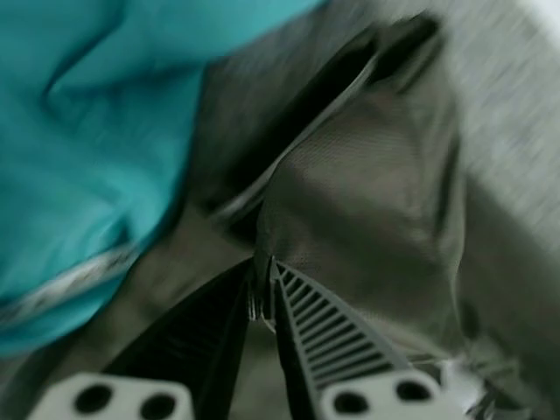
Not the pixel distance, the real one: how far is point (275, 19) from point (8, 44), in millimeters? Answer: 108 millimeters
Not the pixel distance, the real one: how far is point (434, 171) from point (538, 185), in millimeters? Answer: 67 millimeters
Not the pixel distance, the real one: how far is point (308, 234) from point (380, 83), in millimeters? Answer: 82 millimeters
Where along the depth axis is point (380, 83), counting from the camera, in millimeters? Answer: 195 millimeters
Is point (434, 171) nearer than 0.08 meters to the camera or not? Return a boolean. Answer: false
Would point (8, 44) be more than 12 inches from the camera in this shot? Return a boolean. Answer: false
